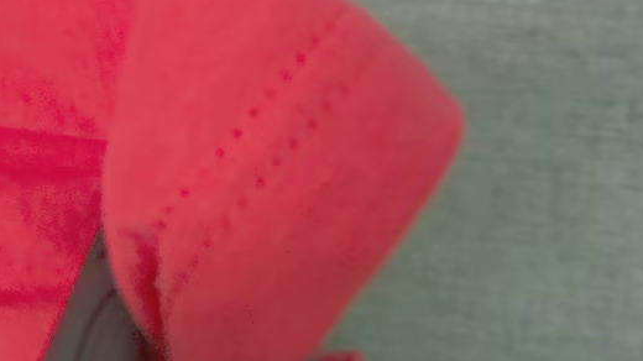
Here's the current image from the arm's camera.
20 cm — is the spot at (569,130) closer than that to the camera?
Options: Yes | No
Yes

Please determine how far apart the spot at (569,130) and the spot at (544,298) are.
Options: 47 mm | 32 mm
32 mm

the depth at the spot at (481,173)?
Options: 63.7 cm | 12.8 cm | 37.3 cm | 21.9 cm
12.8 cm

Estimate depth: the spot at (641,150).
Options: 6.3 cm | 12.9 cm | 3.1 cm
12.9 cm

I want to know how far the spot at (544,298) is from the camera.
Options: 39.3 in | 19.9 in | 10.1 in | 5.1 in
5.1 in

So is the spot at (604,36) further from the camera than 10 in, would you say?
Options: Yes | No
No

